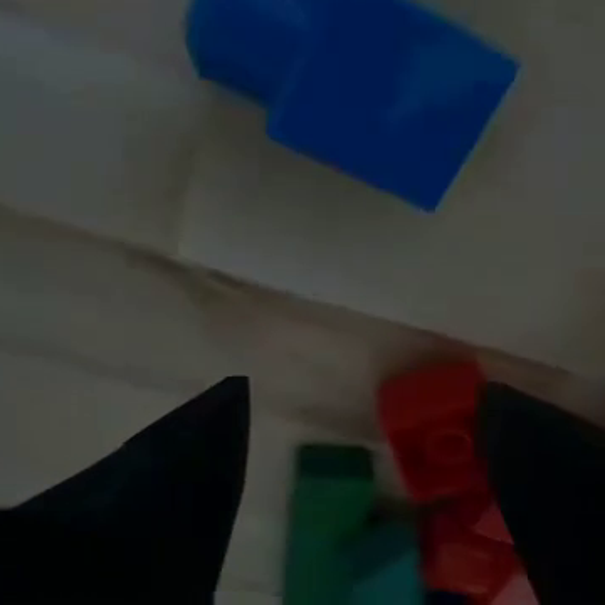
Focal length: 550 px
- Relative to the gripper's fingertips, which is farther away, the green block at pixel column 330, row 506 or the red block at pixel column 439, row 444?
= green block
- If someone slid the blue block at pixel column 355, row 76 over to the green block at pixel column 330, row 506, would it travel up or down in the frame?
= down
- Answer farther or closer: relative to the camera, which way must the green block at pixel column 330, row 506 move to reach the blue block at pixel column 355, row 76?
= closer
